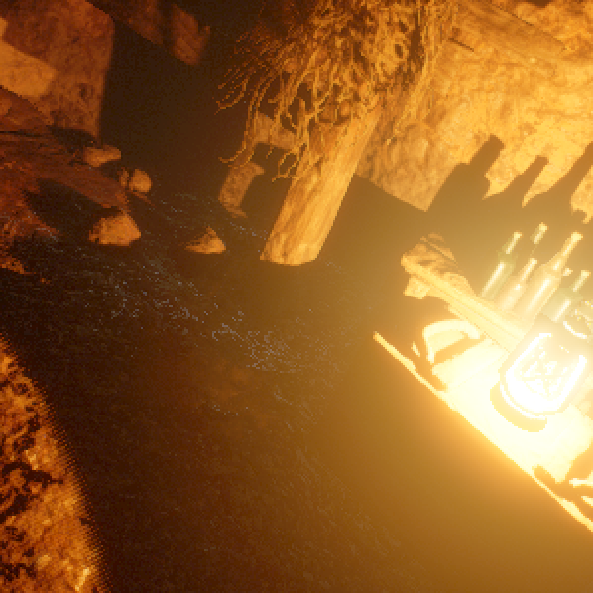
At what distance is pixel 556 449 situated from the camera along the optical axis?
2163 mm

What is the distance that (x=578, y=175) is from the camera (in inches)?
123

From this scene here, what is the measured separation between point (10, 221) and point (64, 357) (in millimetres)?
1026

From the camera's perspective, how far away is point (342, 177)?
3023 mm

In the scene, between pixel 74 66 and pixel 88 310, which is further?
pixel 74 66

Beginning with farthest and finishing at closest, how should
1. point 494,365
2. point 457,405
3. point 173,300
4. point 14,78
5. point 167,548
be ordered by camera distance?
point 14,78, point 173,300, point 494,365, point 457,405, point 167,548

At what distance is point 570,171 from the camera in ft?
10.2

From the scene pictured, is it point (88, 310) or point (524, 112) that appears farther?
point (524, 112)

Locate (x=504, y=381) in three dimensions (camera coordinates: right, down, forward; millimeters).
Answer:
(789, 315, 2308)

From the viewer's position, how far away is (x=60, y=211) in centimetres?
331

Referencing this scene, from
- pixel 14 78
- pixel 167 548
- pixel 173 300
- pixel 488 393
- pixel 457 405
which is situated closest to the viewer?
pixel 167 548

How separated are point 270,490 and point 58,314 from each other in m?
1.05

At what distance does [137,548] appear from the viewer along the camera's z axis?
6.46 ft

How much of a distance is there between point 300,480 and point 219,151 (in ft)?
7.52

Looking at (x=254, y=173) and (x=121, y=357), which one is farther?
(x=254, y=173)

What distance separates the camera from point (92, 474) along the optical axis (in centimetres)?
208

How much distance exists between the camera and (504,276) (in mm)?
2748

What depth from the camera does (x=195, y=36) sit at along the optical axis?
3.34m

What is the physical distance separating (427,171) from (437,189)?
0.11 meters

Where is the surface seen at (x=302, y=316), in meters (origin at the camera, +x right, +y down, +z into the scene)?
(0.06, 0.10, 3.48)

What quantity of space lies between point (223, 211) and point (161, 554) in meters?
2.44

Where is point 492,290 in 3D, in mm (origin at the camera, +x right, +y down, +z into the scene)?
(903, -31, 2787)

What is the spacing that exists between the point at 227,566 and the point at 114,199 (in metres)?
2.20
